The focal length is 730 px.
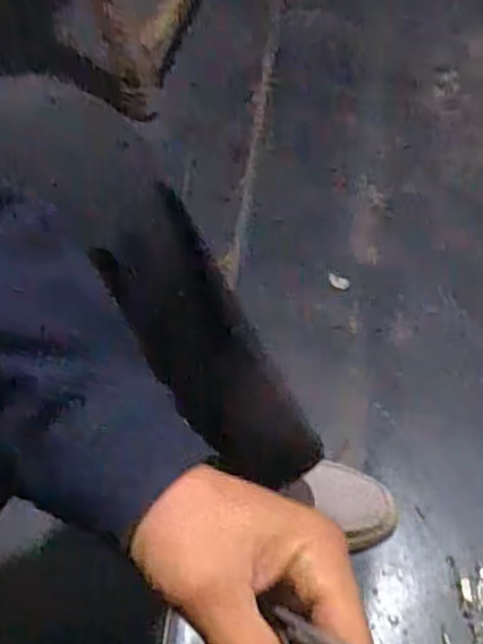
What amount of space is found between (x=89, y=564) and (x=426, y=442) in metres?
0.388

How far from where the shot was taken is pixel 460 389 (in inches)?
32.34

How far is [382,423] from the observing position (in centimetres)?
80.0

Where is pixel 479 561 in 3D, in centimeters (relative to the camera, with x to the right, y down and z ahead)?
(24.1, 24.2, 69.1)

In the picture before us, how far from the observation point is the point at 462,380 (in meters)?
0.824

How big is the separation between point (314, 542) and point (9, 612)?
0.492m

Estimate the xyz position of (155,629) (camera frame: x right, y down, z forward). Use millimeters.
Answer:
(-81, 287, 646)

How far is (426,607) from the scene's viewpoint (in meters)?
0.662

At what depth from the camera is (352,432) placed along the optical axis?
788mm

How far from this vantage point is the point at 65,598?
65.8 centimetres

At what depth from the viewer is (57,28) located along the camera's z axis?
351 mm

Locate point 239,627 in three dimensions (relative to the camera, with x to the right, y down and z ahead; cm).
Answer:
(-0.1, 11.0, 24.8)

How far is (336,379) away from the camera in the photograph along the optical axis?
814 mm

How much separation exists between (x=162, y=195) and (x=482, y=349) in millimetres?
538

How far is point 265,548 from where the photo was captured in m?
0.264
